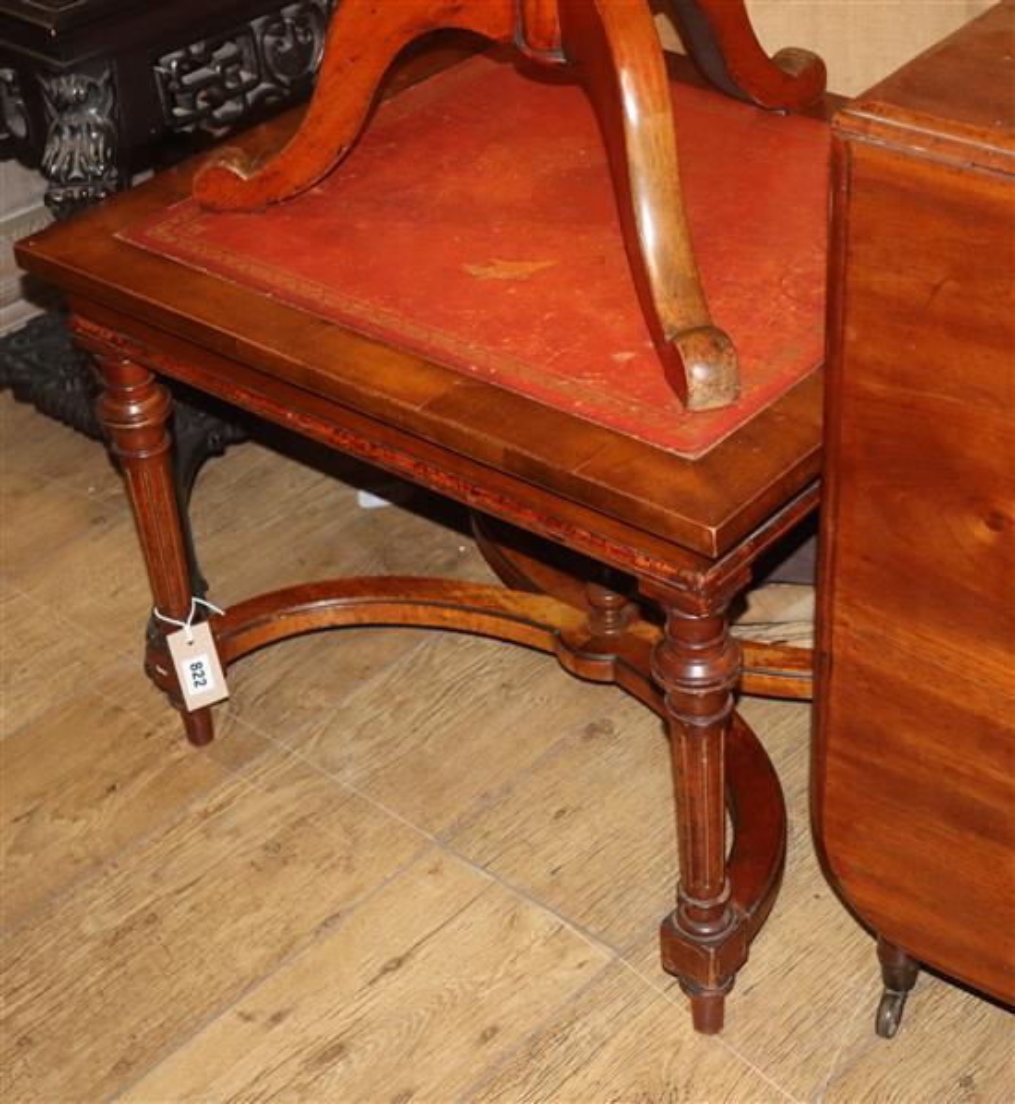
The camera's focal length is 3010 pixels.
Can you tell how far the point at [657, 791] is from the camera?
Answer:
2.9 metres
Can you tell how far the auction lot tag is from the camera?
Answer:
2.9 metres
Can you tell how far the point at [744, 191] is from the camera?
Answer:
2.6 metres
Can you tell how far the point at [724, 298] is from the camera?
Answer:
2.5 metres
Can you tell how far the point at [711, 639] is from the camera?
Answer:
2.4 metres
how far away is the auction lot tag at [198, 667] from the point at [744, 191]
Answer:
0.7 metres
